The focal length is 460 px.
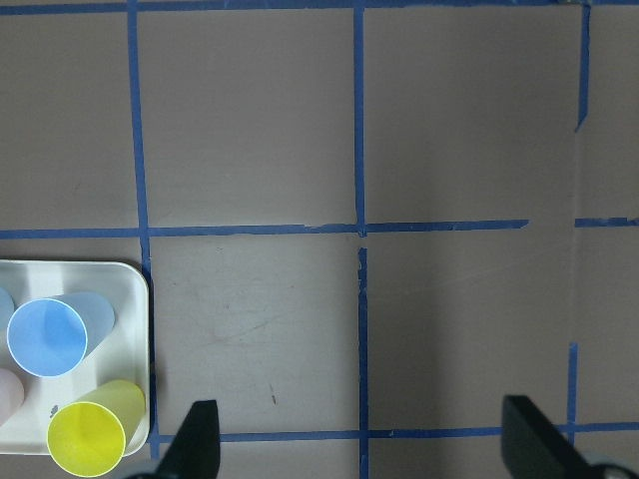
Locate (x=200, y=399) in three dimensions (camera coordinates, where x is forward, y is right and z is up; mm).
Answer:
(526, -139, -180)

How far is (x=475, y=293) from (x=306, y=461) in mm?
274

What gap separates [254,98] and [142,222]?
0.18m

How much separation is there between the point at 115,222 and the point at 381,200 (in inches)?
11.51

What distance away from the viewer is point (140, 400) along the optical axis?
1.657 feet

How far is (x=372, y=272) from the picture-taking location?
0.52m

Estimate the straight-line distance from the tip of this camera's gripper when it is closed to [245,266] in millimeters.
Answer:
367

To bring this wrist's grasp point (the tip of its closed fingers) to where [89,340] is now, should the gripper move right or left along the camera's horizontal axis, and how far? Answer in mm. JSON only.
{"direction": "left", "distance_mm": 235}

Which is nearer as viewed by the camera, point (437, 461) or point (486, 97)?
point (486, 97)

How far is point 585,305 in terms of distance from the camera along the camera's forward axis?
523 mm

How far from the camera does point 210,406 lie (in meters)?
0.14

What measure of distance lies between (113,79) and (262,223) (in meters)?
0.22

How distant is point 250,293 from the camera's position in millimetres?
516

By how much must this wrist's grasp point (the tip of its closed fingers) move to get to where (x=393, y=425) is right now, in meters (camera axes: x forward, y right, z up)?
(0.373, 0.070, -0.155)

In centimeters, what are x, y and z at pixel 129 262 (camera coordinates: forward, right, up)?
(51.0, -21.3, -2.4)

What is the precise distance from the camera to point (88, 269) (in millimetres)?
508

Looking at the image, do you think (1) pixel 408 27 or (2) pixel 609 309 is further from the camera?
(2) pixel 609 309

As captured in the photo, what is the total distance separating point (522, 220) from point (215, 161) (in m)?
0.34

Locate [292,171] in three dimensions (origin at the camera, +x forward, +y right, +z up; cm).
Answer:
(50.4, -3.3, 7.7)

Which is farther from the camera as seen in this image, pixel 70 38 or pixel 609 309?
pixel 609 309

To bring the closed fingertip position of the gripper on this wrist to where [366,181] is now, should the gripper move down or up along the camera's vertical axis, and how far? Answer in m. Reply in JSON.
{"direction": "up", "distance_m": 0.124}

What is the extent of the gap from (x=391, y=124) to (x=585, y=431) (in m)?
0.42

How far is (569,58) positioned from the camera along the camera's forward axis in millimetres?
497

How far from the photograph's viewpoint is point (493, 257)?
0.52 metres

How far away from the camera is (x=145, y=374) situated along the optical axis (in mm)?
519
